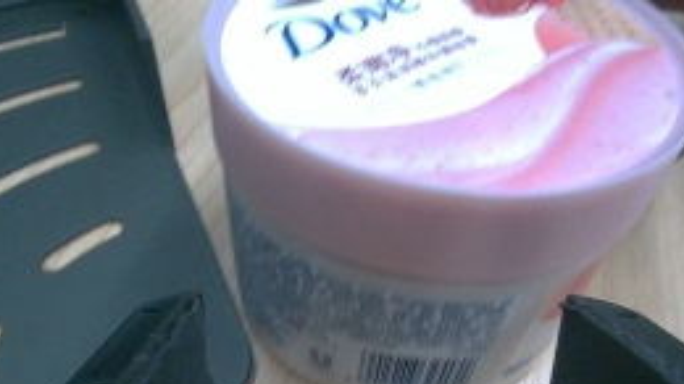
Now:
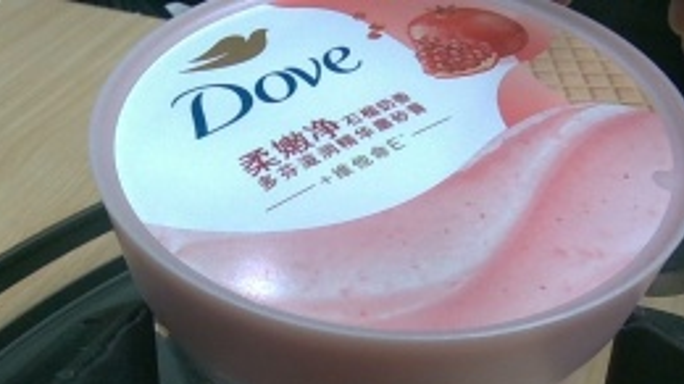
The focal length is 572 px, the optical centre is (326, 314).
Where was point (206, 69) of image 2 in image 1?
moved
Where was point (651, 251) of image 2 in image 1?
moved
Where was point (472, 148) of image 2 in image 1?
moved
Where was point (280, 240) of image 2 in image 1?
moved
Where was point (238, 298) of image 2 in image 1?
moved
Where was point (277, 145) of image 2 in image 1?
moved
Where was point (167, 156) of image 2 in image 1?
moved
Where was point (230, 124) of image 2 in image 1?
moved
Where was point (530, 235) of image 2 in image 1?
moved
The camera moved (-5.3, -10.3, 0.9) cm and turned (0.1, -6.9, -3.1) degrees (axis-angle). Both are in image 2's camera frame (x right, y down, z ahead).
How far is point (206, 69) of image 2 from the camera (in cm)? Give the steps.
Match in image 1: it moved, so can't triangulate
Estimated depth ≈ 8.7 cm
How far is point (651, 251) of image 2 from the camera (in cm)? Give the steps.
Match in image 1: it moved, so can't triangulate
Estimated depth ≈ 6.7 cm
